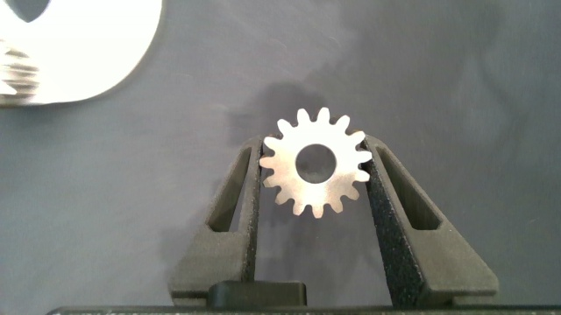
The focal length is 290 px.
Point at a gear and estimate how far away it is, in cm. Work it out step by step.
Position in the image: (312, 132)
Edge pixels: (311, 205), (320, 110)
Size in pixels = √((320 - 311)² + (205 - 110)²) = 95 px
True size ≈ 3.4 cm
Depth = focal length · true size / size in pixels = 290 · 3.4 / 95 = 10.4 cm
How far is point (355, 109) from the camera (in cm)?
17.7
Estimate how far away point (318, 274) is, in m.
0.197
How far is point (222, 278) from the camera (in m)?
0.065
